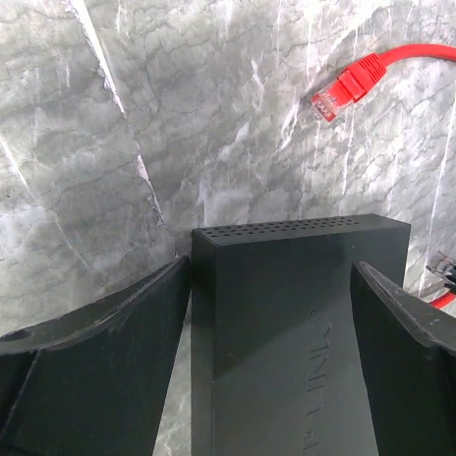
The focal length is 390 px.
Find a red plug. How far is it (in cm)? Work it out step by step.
Pixel: (360, 77)
Edges: (319, 112), (379, 61)
Size in the image = √((379 - 319)² + (112 - 61)²) = 79 px
Real size ≈ 3.4 cm
Distance = focal length · real size / size in the image = 390 · 3.4 / 79 = 16.8 cm
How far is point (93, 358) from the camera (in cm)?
7.8
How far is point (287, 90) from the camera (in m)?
0.16
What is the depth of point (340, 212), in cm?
19.1
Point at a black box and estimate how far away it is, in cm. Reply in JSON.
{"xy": [279, 391], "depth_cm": 16.0}
